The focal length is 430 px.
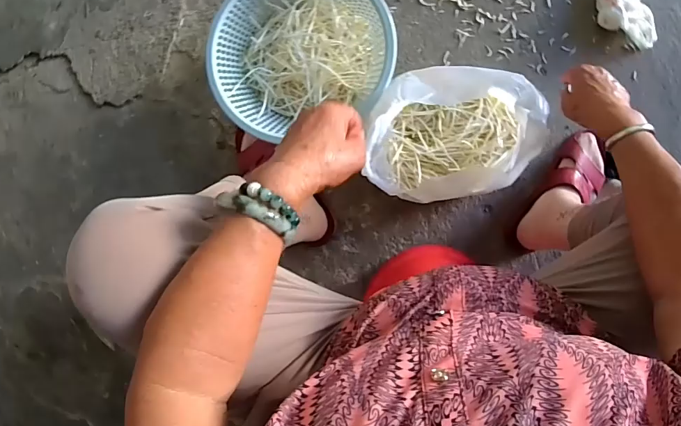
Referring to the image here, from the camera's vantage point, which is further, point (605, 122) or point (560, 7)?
point (560, 7)

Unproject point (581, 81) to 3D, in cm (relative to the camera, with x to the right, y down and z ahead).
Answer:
(28.1, -15.0, 42.5)

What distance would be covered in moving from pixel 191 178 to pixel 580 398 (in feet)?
2.35

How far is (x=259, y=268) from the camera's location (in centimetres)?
32.6

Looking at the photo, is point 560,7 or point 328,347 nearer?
point 328,347

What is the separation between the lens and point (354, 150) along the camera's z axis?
377mm

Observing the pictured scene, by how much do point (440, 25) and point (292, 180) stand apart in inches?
19.02

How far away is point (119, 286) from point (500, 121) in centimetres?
57.2

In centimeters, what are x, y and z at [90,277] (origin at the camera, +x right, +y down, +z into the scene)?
(-19.9, 5.4, 29.6)

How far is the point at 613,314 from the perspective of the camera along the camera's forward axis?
35.5cm

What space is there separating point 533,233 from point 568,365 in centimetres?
45.8

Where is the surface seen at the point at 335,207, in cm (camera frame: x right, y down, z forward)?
(-0.8, -1.0, 73.5)

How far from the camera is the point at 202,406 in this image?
0.28 m

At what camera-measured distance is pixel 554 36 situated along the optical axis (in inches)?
25.68

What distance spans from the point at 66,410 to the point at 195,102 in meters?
1.07

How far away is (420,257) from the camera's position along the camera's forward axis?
69.1cm

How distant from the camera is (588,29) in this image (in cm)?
64.4

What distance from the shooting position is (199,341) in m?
0.28

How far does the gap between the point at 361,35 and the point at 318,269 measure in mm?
410

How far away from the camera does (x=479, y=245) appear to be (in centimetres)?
73.9
